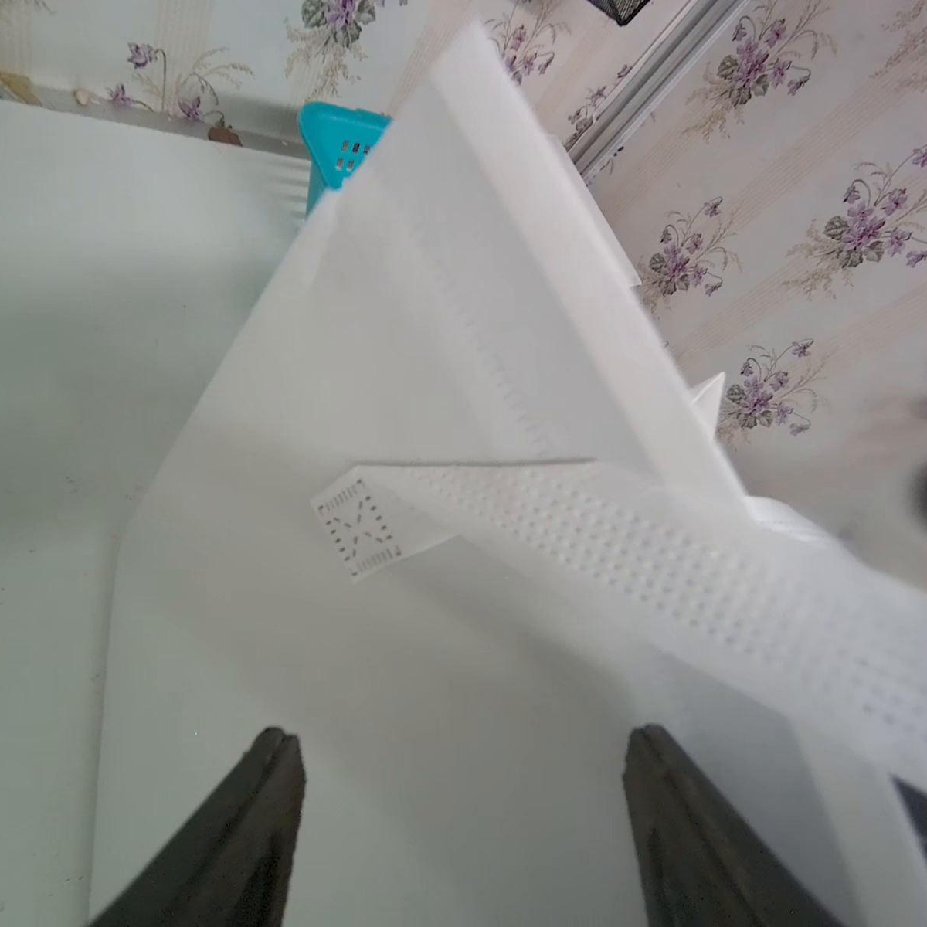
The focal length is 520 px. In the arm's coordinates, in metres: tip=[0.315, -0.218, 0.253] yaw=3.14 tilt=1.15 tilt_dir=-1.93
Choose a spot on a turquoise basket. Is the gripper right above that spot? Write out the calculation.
Turquoise basket: pixel (341, 133)
Where the gripper would land: (170, 783)
Offset right in the image ≈ -0.010 m (measured in the arm's xy plane; from this camera angle, the point appears right of the landing spot)
Offset up in the image ≈ 0.400 m
Image right, in the arm's axes = (cos(yaw), sin(yaw)) = (cos(3.14), sin(3.14)) = (-1.000, 0.002)
Image up, in the arm's axes = (-sin(yaw), cos(yaw)) = (-0.002, -1.000)
Move = offset right * image right + offset up * image up = -0.010 * (-1.000, 0.002) + 0.400 * (-0.002, -1.000) = (0.009, -0.400) m
Target = tip + move = (0.315, -0.218) + (0.009, -0.400) = (0.324, -0.618) m
Length of the move = sqrt(0.009^2 + (-0.400)^2) = 0.400 m
Lined up (within 0.02 m)? 0.400 >= 0.02, so no
